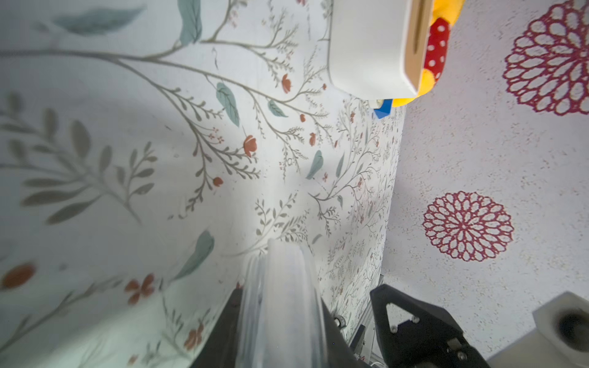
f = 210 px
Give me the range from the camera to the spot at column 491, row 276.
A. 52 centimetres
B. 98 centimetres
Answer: A
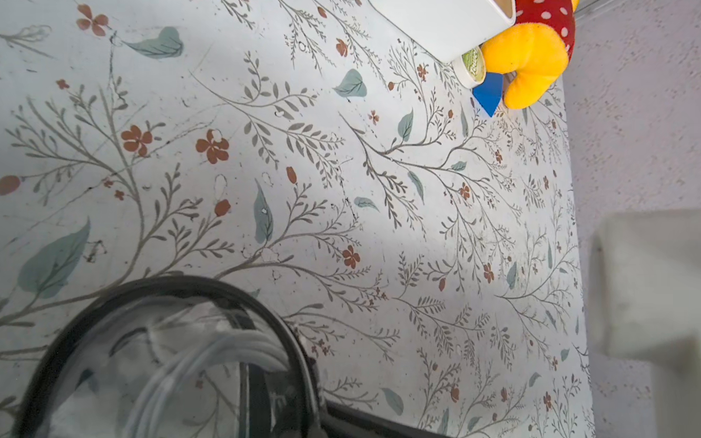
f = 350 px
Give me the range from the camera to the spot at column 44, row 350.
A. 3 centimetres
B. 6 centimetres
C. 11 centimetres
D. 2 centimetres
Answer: C
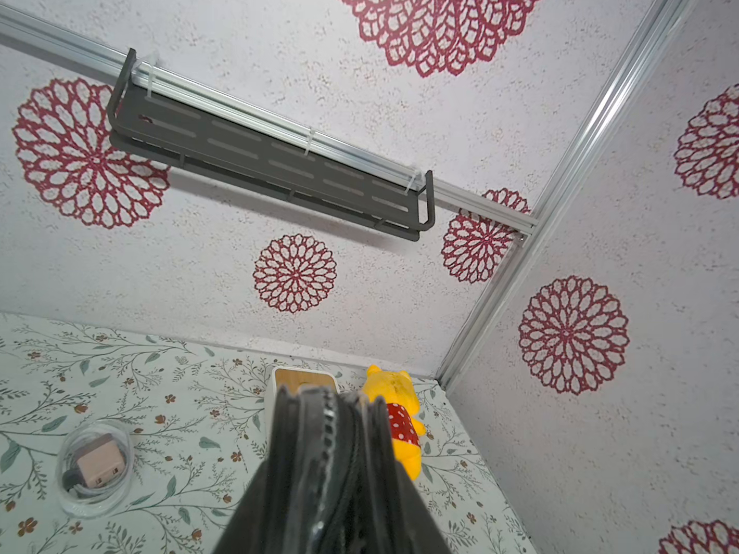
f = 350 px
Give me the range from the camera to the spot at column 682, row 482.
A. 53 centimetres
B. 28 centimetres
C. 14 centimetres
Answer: A
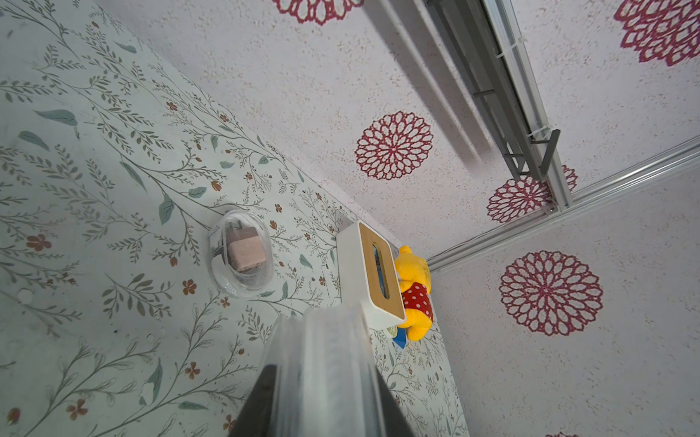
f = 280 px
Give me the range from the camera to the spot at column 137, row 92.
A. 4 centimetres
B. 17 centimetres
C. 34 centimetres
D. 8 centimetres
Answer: C
